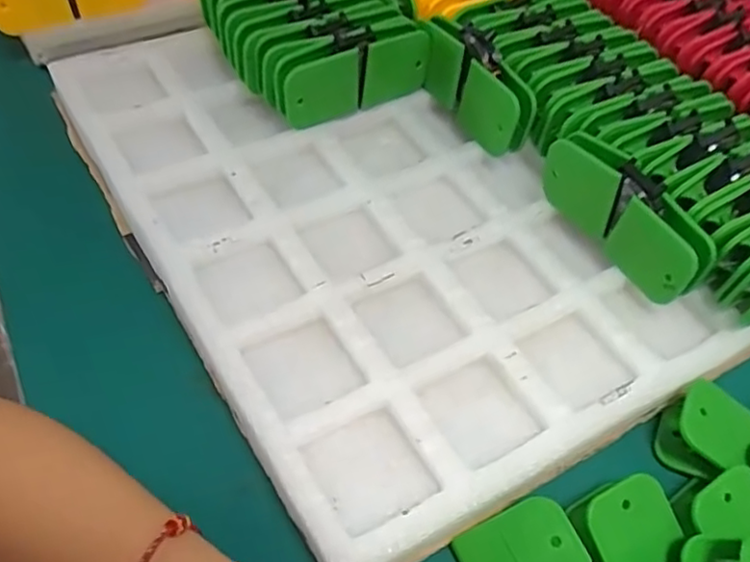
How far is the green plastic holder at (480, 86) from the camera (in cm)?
46.0
